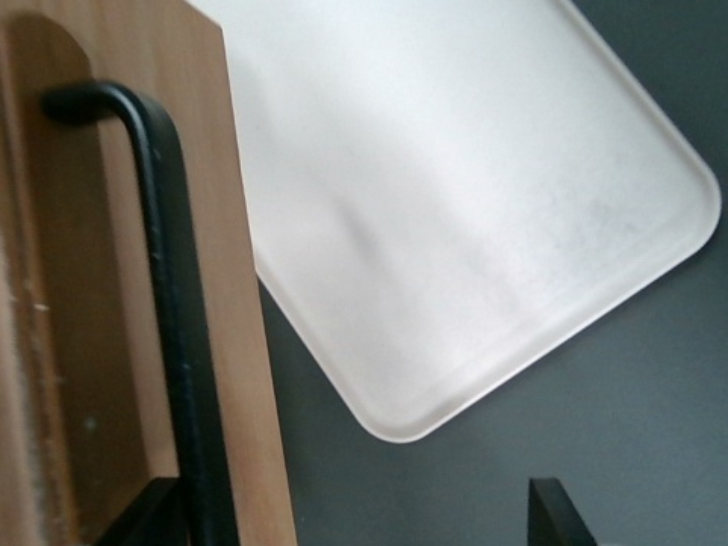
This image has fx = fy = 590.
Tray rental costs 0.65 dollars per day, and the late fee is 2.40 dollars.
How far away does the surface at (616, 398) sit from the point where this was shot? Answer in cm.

35.6 centimetres.

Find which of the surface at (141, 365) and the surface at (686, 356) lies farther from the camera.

The surface at (686, 356).

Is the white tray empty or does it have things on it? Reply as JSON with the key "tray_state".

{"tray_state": "empty"}

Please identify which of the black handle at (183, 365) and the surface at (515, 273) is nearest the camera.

The black handle at (183, 365).

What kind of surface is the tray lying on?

It is lying on a plain, dark grey surface.

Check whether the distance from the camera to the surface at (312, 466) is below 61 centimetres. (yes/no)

Yes.

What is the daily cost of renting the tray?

0.65 dollars per day

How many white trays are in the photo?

There is one white tray.

